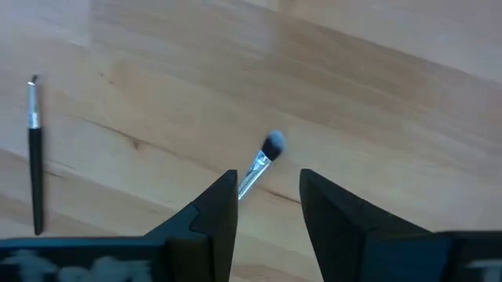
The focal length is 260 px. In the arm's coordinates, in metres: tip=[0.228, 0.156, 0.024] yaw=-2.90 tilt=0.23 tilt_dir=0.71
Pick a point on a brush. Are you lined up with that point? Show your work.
Brush: at (274, 144)
Going straight down, the gripper lands at: (281, 144)
Offset right in the image ≈ -0.003 m
Offset up in the image ≈ 0.000 m
Image right, in the arm's axes = (cos(yaw), sin(yaw)) = (cos(-2.90), sin(-2.90)) = (-0.971, -0.239)
Image up, in the arm's axes = (-sin(yaw), cos(yaw)) = (0.239, -0.971)
Move = offset right · image right + offset up · image up = -0.003 · (-0.971, -0.239) + 0.000 · (0.239, -0.971) = (0.003, 0.001) m
Target = tip + move = (0.228, 0.156) + (0.003, 0.001) = (0.231, 0.157) m
Distance to move = √(0.003² + 0.001²) = 0.003 m
Lined up (within 0.02 m)? 0.003 < 0.02, so yes
